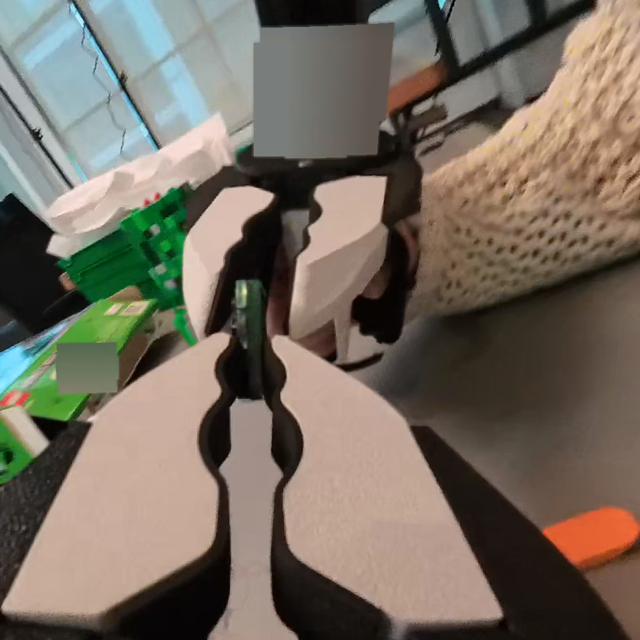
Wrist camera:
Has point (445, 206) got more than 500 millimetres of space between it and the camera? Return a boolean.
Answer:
false
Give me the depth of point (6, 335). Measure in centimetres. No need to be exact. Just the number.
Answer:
349
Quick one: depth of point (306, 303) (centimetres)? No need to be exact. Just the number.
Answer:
15
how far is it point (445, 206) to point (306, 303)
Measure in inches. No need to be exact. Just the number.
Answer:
7
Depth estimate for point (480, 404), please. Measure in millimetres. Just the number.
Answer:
258
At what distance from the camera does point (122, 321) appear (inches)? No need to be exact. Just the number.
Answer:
21
